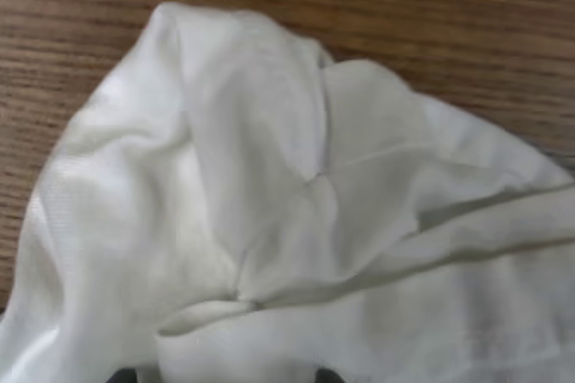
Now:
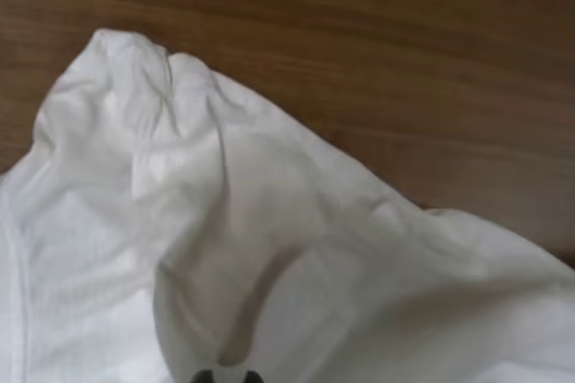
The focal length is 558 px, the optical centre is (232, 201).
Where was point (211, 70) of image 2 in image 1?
[409, 84]
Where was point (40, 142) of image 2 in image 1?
[32, 276]
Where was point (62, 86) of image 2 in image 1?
[83, 135]
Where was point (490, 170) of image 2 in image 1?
out of view
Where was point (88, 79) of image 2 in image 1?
[141, 117]
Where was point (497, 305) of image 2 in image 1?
out of view
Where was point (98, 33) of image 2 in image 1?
[164, 6]
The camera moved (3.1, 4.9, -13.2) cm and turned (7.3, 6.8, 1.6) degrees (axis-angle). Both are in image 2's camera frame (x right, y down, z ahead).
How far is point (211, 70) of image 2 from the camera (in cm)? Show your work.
Match in image 1: (409, 84)
Lens distortion: small
Corrected for the turn = (409, 84) rotated by (-7.3, -6.8, -1.6) degrees = (334, 155)
Disparity in x = 334 - 211 = 123 px
Pixels from centre = 334 - 232 = 102 px
Depth = (focal length * move right - pixels from centre * move ahead) / disparity = (558 * 3.1 - 102 * (-13.2)) / 123 = (1729.8 - (-1346.4)) / 123 = 3076.2 / 123 = 25.0 cm
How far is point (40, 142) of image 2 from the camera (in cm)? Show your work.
Match in image 1: (32, 276)
Lens distortion: small
Corrected for the turn = (32, 276) rotated by (-7.3, -6.8, -1.6) degrees = (-50, 363)
Disparity in y = 363 - 142 = 221 px
Pixels from centre = 363 - 201 = 162 px
Depth = (focal length * move down - pixels from centre * move ahead) / disparity = (558 * 4.9 - 162 * (-13.2)) / 221 = (2734.2 - (-2138.4)) / 221 = 4872.6 / 221 = 22.0 cm
